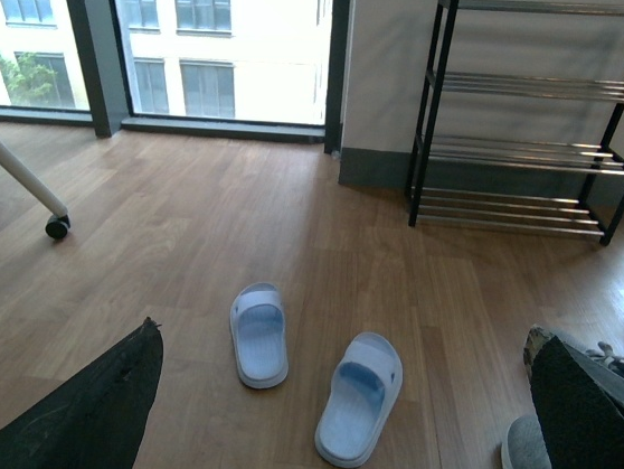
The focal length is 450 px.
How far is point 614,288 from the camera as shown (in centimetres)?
94.9

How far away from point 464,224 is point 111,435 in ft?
3.86

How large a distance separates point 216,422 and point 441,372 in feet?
1.22

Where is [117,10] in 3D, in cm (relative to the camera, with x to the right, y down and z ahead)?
(-71.2, -82.1, 162.2)

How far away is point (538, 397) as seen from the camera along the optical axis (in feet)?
0.31

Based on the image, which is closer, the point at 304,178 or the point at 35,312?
the point at 35,312

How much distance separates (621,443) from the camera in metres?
0.07

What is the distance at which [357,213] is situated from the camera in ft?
3.98

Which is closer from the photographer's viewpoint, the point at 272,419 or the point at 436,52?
the point at 272,419

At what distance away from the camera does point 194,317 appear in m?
0.83

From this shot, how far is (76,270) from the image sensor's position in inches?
37.65

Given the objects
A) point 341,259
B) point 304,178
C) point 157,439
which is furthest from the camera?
point 304,178

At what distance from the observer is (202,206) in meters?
1.23

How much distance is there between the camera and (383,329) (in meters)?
0.82

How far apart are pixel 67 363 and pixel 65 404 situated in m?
0.78

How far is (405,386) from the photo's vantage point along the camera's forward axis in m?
0.72

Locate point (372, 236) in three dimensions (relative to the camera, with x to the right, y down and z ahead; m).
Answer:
(0.150, 0.006, 1.107)

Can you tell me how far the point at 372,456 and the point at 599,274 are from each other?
701 mm

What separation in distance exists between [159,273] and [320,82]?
1.18 m

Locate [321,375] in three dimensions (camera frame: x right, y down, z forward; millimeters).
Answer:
(15, 232, 730)

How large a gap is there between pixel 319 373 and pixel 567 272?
62.6cm

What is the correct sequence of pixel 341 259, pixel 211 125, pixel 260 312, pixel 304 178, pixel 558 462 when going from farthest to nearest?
1. pixel 211 125
2. pixel 304 178
3. pixel 341 259
4. pixel 260 312
5. pixel 558 462
